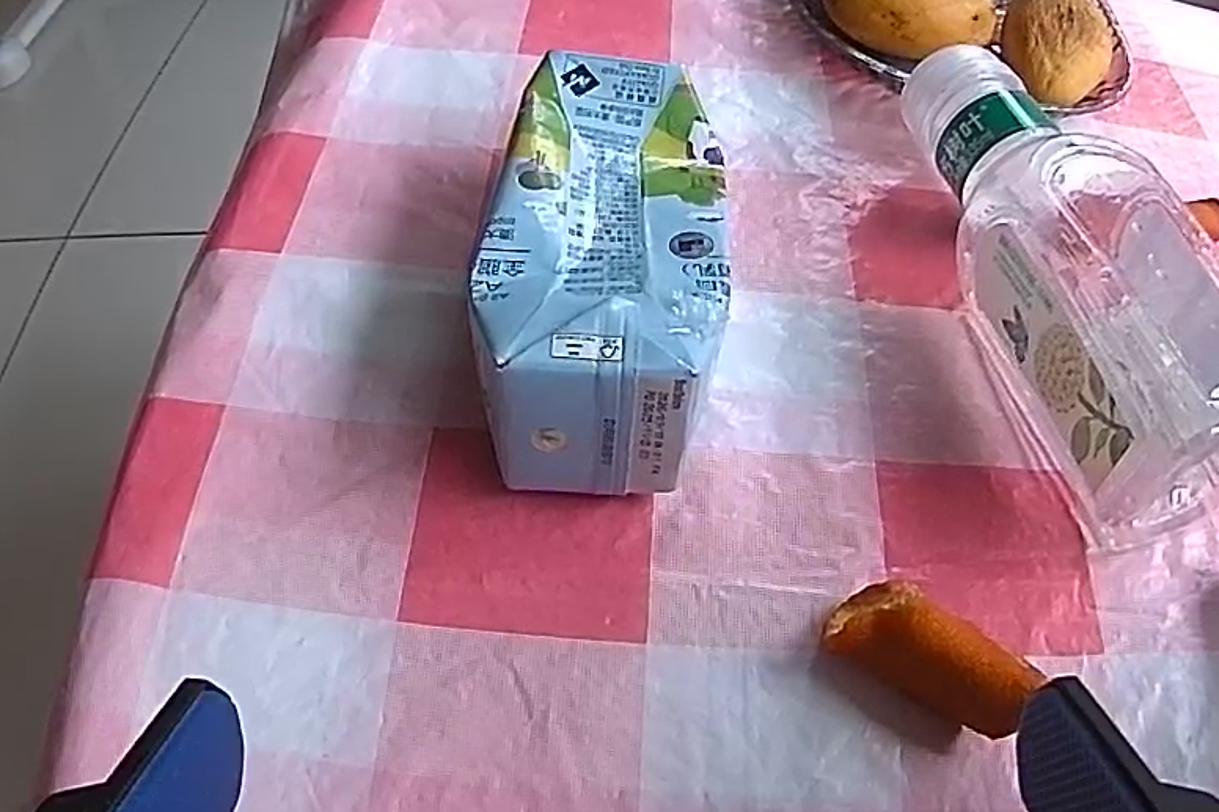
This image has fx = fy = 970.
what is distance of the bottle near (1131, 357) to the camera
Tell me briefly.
20.2 cm, roughly.
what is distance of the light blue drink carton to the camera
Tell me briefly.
22.7 cm, roughly.
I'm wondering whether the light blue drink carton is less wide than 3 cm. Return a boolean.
false
